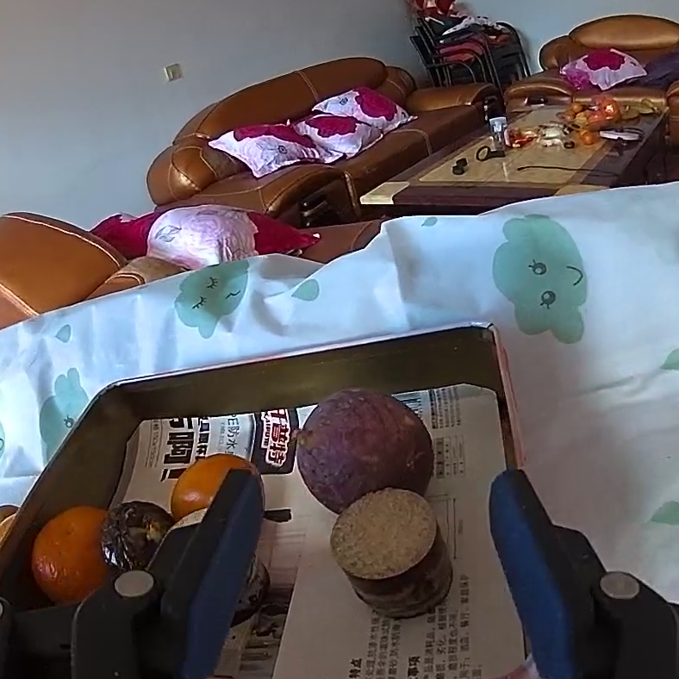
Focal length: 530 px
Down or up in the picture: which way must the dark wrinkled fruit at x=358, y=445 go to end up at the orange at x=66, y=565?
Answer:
down
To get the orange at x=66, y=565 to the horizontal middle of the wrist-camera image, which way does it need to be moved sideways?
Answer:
right
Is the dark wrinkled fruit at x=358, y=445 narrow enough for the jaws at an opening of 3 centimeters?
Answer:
no
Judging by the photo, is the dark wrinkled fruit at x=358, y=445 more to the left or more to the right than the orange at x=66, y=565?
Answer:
right
